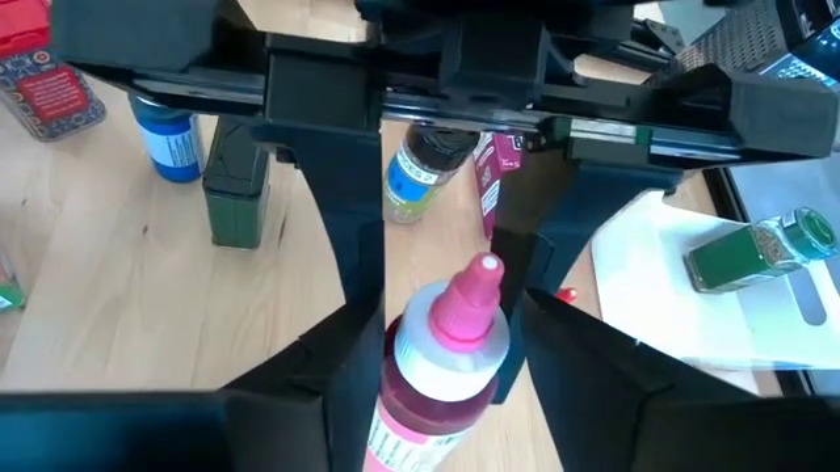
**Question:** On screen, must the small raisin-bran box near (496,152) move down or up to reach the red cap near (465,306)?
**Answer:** Down

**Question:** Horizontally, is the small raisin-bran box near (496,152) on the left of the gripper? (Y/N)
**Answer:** N

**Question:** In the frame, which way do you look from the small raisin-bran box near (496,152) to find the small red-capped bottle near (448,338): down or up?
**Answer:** Down

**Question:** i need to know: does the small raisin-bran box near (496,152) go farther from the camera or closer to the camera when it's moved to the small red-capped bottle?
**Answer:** Closer

